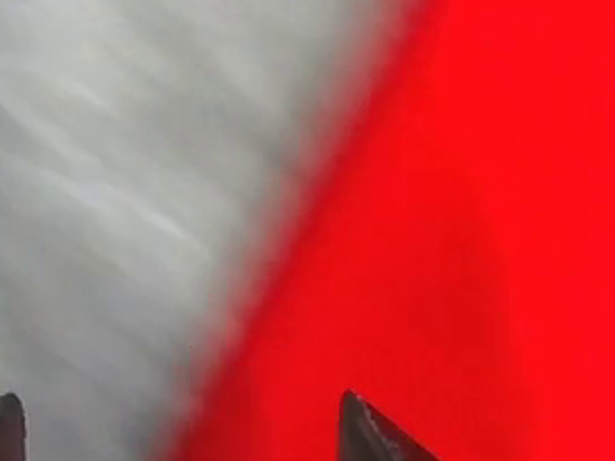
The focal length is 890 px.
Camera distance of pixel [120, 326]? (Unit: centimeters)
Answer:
The depth is 19.2cm.
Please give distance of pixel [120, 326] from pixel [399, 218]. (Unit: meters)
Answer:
I'd say 0.067m.
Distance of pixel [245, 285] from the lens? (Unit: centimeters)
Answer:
20.0cm or so.
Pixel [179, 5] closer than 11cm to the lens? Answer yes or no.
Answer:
no
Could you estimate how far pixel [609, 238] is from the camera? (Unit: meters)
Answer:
0.228m from the camera.
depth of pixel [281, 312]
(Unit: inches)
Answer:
Looks like 8.0in.
